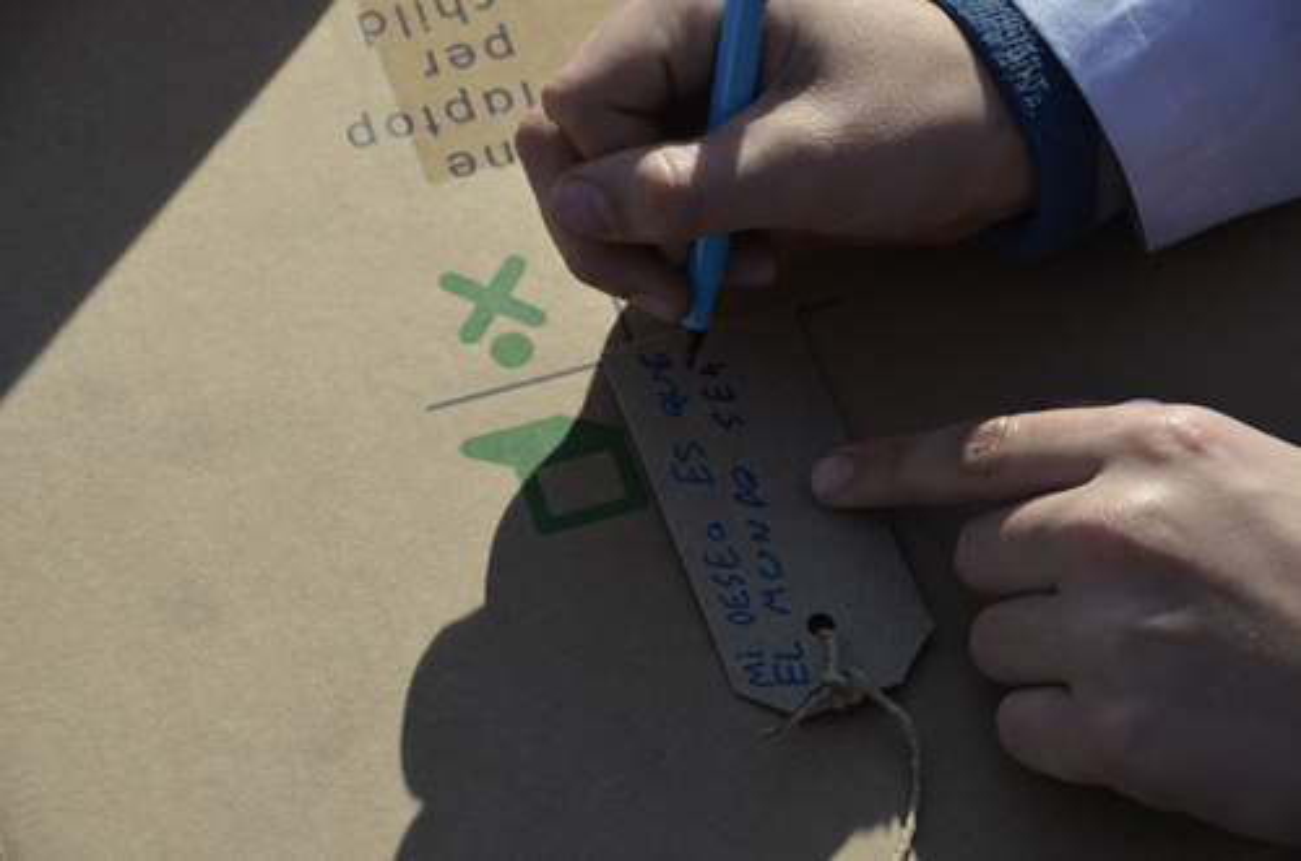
**Question:** Let me know the length of the brown cardboard tag. Round it.
**Answer:** About 4 inches

**Question:** Tell me if the brown cardboard tag would slide into a 1.3 inches opening without touching the sides. (Y/N)
**Answer:** N

**Question:** please estimate depth for the brown cardboard tag
Round it.
**Answer:** About 15 inches

